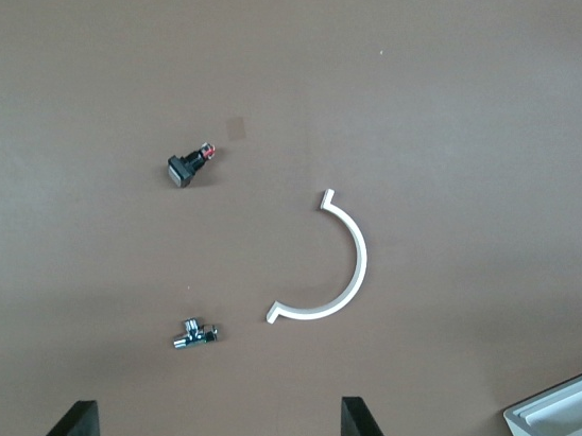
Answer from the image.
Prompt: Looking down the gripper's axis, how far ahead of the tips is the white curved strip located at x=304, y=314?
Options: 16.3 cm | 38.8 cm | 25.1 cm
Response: 38.8 cm

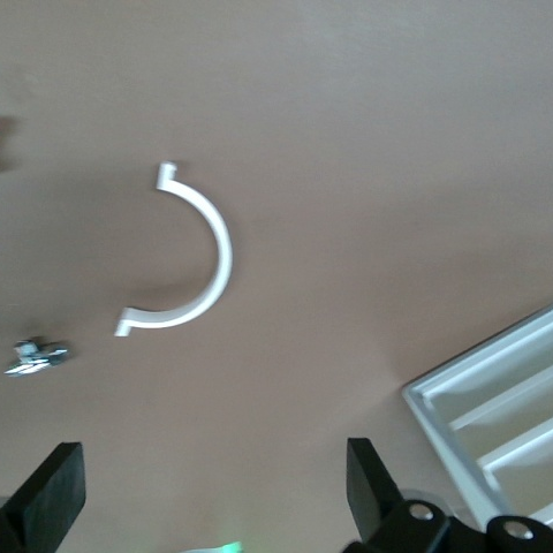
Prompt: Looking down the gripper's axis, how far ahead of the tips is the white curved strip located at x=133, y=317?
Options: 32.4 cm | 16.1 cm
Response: 32.4 cm

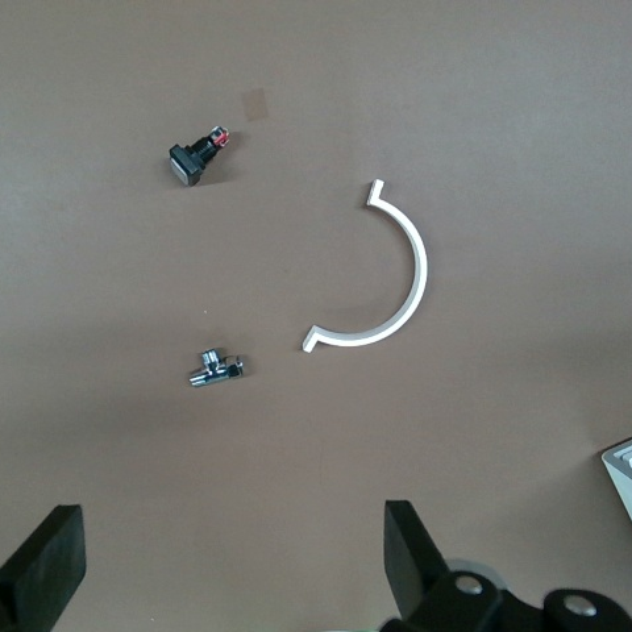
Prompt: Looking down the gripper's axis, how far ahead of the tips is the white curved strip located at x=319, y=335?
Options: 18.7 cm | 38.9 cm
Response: 38.9 cm

